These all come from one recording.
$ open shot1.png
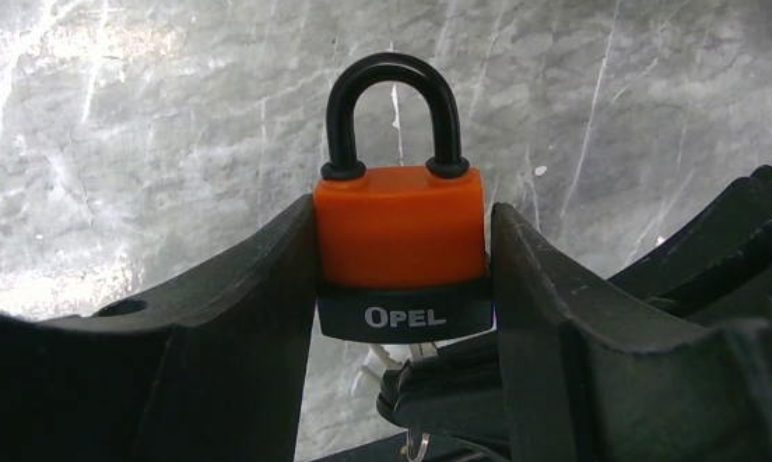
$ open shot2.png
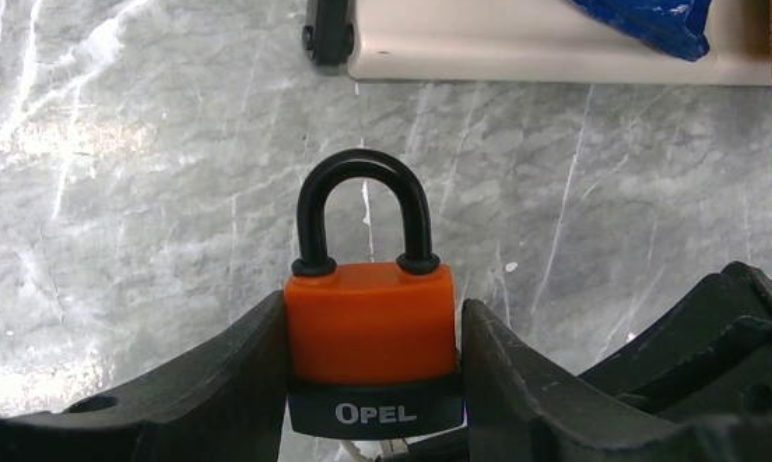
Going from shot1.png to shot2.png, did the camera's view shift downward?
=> No.
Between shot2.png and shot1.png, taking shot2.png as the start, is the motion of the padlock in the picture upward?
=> Yes.
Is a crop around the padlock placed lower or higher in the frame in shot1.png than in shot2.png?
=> Higher.
